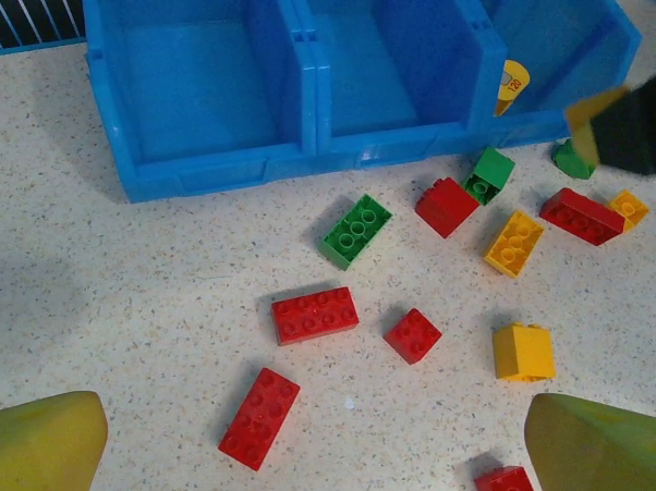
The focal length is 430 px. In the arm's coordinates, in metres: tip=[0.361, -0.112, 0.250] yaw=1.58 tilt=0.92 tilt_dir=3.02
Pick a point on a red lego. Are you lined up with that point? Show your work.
Red lego: pixel (259, 418)
Going straight down, the gripper lands at: (261, 442)
Gap right in the picture ~ -0.002 m
Gap up in the picture ~ 0.016 m
Picture right, in the arm's axes = (cos(yaw), sin(yaw)) = (cos(1.58), sin(1.58)) = (-0.009, 1.000)
Picture up, in the arm's axes = (-sin(yaw), cos(yaw)) = (-1.000, -0.009)
Move = gap right * picture right + gap up * picture up = -0.002 * (-0.009, 1.000) + 0.016 * (-1.000, -0.009) = (-0.016, -0.002) m
Target = tip + move = (0.361, -0.112) + (-0.016, -0.002) = (0.345, -0.114) m
Distance to move = sqrt((-0.016)**2 + (-0.002)**2) = 0.016 m
Lined up (within 0.02 m)? 0.016 < 0.02, so yes
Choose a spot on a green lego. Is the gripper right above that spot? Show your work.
Green lego: pixel (347, 240)
Going straight down, the gripper lands at: (261, 442)
Gap right in the picture ~ 0.063 m
Gap up in the picture ~ 0.159 m
Picture right, in the arm's axes = (cos(yaw), sin(yaw)) = (cos(1.58), sin(1.58)) = (-0.009, 1.000)
Picture up, in the arm's axes = (-sin(yaw), cos(yaw)) = (-1.000, -0.009)
Move = gap right * picture right + gap up * picture up = 0.063 * (-0.009, 1.000) + 0.159 * (-1.000, -0.009) = (-0.160, 0.062) m
Target = tip + move = (0.361, -0.112) + (-0.160, 0.062) = (0.201, -0.050) m
Distance to move = sqrt((-0.160)**2 + 0.062**2) = 0.172 m
Lined up (within 0.02 m)? 0.172 >= 0.02, so no
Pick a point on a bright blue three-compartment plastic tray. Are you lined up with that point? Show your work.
Bright blue three-compartment plastic tray: pixel (223, 95)
Going straight down, the gripper lands at: (261, 442)
Gap right in the picture ~ -0.055 m
Gap up in the picture ~ 0.319 m
Picture right, in the arm's axes = (cos(yaw), sin(yaw)) = (cos(1.58), sin(1.58)) = (-0.009, 1.000)
Picture up, in the arm's axes = (-sin(yaw), cos(yaw)) = (-1.000, -0.009)
Move = gap right * picture right + gap up * picture up = -0.055 * (-0.009, 1.000) + 0.319 * (-1.000, -0.009) = (-0.319, -0.058) m
Target = tip + move = (0.361, -0.112) + (-0.319, -0.058) = (0.042, -0.170) m
Distance to move = sqrt((-0.319)**2 + (-0.058)**2) = 0.324 m
Lined up (within 0.02 m)? 0.324 >= 0.02, so no
